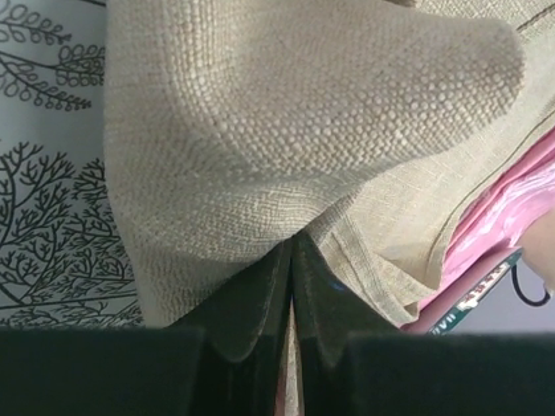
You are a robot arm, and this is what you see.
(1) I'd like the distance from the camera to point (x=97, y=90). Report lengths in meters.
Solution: around 0.083 m
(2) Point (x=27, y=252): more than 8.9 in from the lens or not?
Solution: no
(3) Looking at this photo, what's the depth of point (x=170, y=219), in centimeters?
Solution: around 9.1 cm
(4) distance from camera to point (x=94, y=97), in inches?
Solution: around 3.3 in
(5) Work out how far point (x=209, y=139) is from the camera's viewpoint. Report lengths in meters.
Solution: around 0.074 m
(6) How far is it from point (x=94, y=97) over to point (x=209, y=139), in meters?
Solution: around 0.023 m
